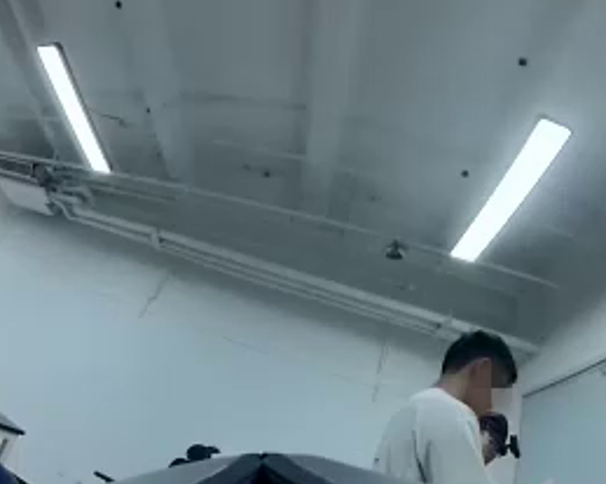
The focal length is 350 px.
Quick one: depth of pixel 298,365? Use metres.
3.25 meters.
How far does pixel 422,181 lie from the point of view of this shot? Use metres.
3.35 meters.
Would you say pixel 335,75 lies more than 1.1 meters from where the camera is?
Yes.
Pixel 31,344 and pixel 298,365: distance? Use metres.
2.90 meters.
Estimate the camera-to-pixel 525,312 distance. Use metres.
3.38 meters.
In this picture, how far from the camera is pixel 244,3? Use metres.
2.46 meters.
